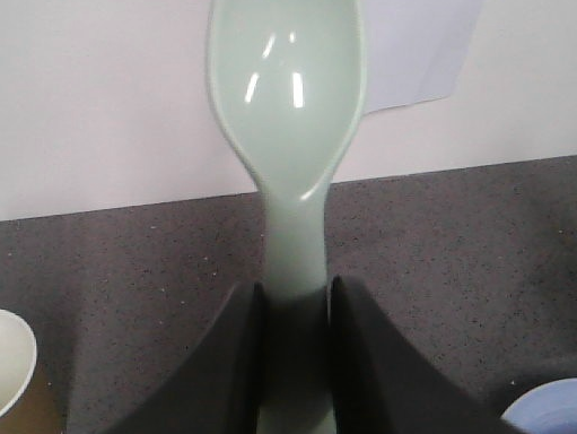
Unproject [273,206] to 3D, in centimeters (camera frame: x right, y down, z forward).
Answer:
(-0.3, -0.2, 11.6)

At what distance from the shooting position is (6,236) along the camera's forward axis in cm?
59.8

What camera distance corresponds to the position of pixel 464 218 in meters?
0.631

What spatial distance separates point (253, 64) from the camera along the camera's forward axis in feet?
0.398

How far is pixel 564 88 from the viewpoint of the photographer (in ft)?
2.019

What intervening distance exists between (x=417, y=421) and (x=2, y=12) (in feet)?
1.652

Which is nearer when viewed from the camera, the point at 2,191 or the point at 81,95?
the point at 81,95

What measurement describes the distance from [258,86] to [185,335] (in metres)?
0.437

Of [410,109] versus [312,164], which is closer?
[312,164]

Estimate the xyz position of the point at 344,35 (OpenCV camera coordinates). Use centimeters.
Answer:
(1.3, -4.1, 12.4)

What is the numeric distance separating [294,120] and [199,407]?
0.066 meters

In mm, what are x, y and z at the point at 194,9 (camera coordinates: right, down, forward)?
(-83, -183, 483)

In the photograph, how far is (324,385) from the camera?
4.37 inches

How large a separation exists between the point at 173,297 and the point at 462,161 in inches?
14.81

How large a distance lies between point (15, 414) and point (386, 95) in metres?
0.417

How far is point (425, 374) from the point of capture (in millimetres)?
82

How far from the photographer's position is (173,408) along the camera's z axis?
2.93 inches

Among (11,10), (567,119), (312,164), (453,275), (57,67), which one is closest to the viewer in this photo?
(312,164)

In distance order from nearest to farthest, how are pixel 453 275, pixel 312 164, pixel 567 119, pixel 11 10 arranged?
pixel 312 164 → pixel 11 10 → pixel 453 275 → pixel 567 119

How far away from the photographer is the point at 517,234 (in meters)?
0.617

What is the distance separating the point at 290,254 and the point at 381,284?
0.469 metres

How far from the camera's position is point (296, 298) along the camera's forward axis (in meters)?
0.112

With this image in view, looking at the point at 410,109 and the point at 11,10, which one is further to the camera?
the point at 410,109
